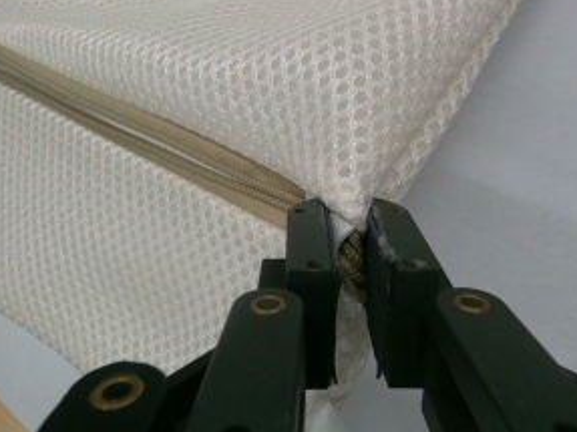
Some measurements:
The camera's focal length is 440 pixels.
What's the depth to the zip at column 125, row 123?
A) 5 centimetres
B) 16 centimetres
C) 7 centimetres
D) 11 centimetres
B)
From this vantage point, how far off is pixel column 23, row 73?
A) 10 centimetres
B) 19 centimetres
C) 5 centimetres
B)
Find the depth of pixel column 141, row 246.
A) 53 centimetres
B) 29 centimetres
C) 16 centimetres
C)
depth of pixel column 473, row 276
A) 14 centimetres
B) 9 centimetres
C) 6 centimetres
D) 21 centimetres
A)
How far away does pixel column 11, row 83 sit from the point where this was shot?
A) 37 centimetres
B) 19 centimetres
B)
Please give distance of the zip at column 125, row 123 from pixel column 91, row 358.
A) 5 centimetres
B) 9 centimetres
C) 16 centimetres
B)
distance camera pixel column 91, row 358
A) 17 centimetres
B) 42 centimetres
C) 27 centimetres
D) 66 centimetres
A)
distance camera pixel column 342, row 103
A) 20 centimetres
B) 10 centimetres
B)
